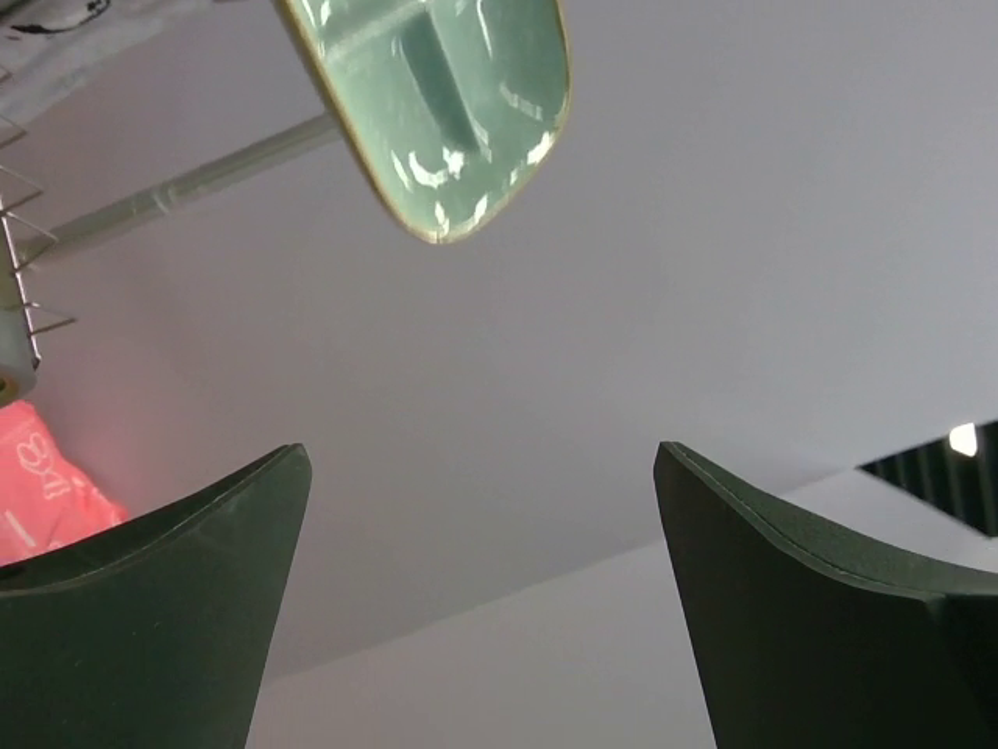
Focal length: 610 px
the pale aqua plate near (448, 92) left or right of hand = Left
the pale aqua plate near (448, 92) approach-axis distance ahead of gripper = 0.11 m
